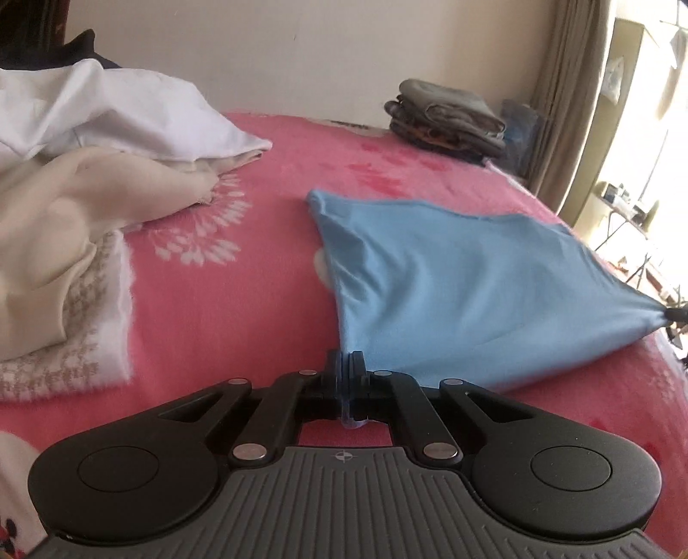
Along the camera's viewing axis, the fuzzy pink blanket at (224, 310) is 21.5 cm out.
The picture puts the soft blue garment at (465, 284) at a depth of 27.9 cm.
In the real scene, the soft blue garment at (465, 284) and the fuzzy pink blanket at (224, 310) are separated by 20.5 cm, point to point.
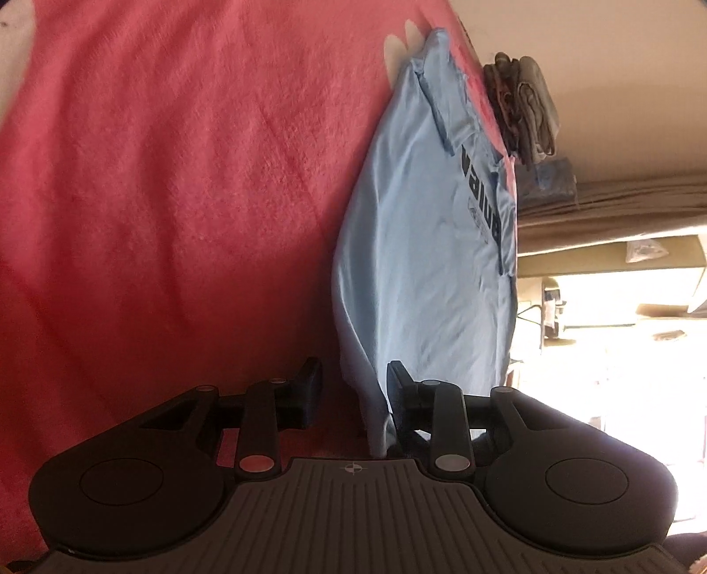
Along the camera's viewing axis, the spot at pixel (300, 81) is 15.8 cm out.
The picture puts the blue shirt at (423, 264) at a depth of 27.8 cm.
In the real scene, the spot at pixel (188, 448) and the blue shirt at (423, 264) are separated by 24.4 cm, point to point.
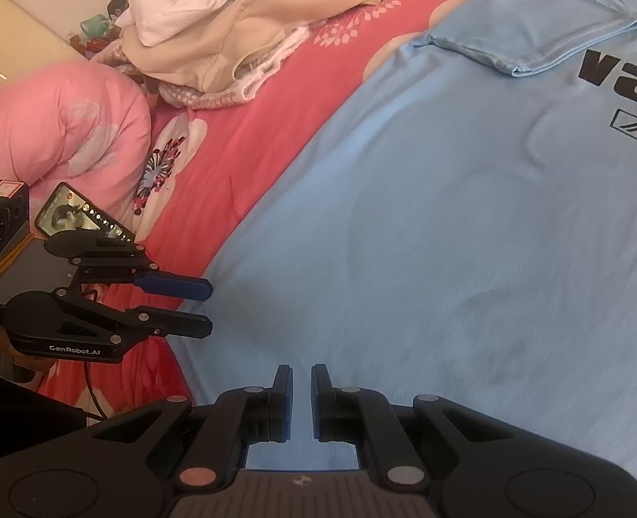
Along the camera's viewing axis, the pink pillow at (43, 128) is 32.5 cm out.
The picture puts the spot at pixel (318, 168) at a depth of 26.4 cm.
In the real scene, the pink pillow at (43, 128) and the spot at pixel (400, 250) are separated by 44.0 cm, point to point.
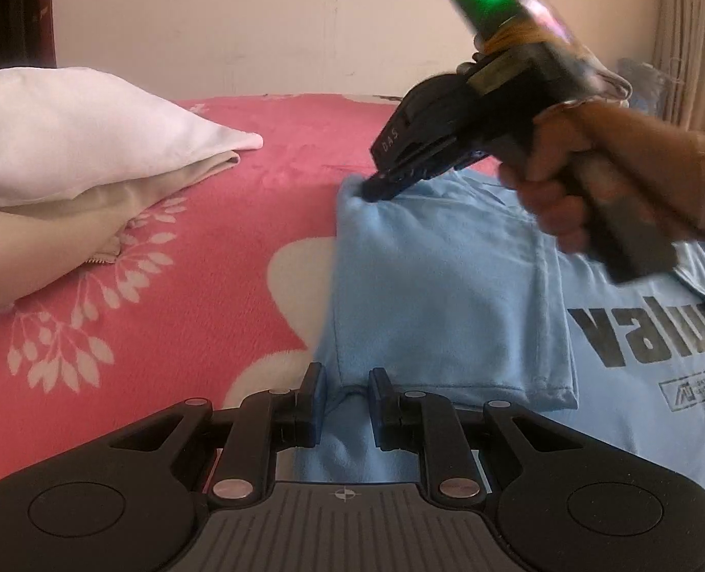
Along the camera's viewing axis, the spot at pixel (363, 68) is 127.4 cm out.
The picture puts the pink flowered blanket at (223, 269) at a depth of 21.8 cm.
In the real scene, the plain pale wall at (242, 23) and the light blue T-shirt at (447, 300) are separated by 143.2 cm, point to point.
